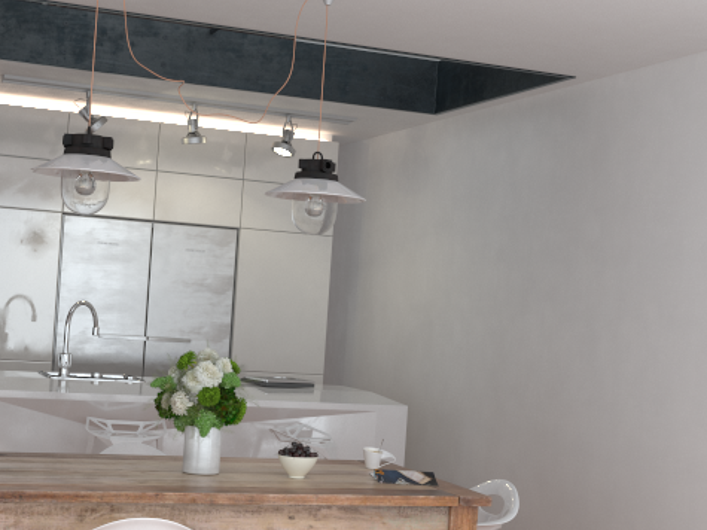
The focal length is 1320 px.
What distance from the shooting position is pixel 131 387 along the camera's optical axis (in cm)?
652

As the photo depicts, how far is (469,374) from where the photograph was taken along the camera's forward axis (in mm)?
7252

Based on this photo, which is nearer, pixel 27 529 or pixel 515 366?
pixel 27 529

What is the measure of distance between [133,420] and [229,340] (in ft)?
7.14

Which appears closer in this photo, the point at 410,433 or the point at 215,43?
the point at 215,43

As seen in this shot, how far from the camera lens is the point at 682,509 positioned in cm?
537

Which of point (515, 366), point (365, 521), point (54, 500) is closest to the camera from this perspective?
point (54, 500)

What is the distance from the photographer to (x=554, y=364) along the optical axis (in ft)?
21.0

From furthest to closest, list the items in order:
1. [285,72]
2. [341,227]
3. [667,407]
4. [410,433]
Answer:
[341,227], [410,433], [285,72], [667,407]

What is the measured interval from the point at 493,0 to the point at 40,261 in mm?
4063

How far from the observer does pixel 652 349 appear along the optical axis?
18.6ft

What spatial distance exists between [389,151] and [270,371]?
1.62 metres

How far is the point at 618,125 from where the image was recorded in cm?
605

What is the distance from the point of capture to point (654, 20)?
5.00 meters

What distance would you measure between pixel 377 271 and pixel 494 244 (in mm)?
1632

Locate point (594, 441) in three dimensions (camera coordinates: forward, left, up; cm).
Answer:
(602, -110, -81)

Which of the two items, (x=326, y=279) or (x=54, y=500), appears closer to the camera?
(x=54, y=500)

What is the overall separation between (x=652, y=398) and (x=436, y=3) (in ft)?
6.36

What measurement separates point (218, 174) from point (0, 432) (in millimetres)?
2822

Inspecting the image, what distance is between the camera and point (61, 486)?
13.4 feet

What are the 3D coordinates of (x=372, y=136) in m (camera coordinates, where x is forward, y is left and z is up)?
(8.78, -0.13, 0.85)

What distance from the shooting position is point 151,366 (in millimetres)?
8253

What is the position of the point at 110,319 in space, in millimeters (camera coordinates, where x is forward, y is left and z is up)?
(8161, 1504, -338)
